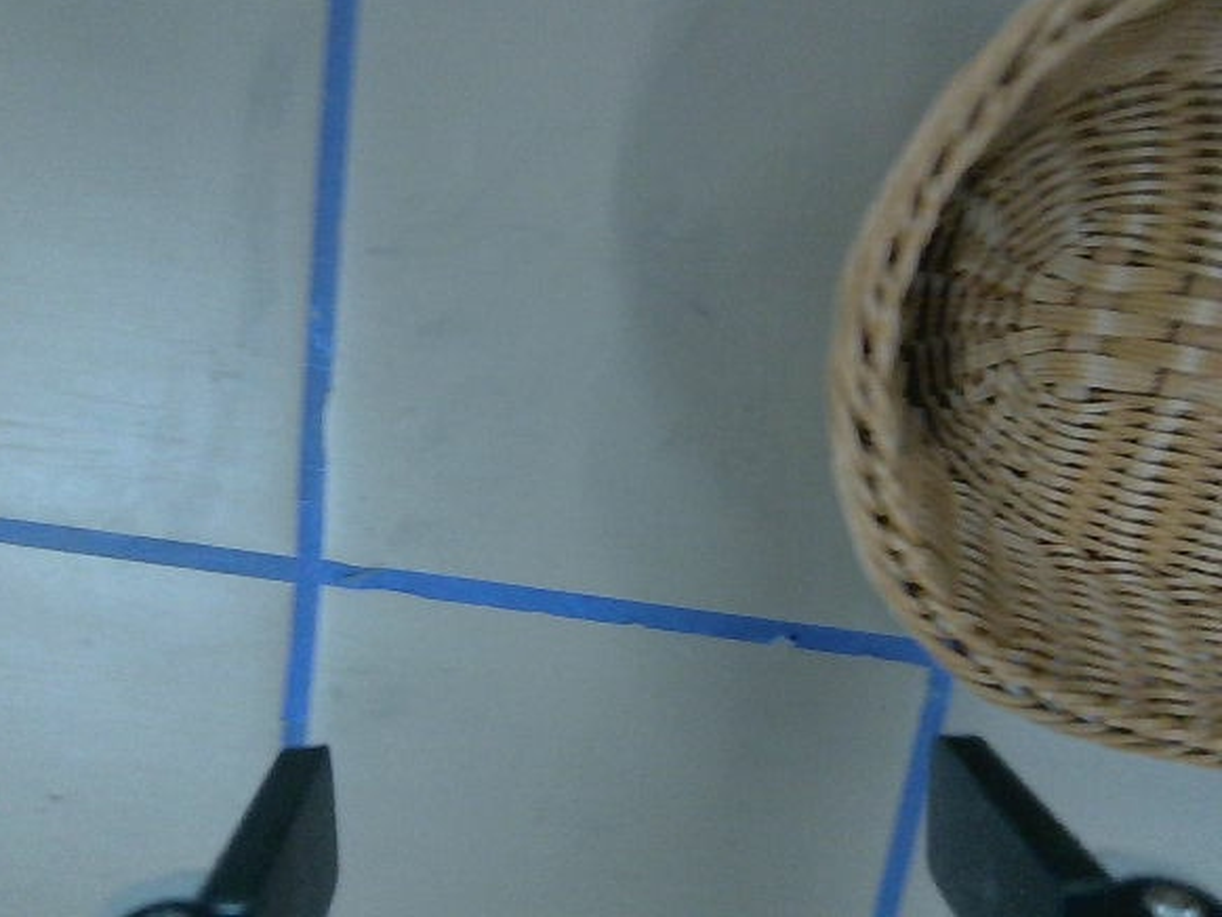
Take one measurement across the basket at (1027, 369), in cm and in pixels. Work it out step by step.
Actual size ~ 19.9 cm
Edges: (1026, 7), (1026, 714)
Size in pixels = 714 - 7 = 707 px
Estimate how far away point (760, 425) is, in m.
0.340
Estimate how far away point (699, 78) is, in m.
0.315
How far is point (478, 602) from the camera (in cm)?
35.8
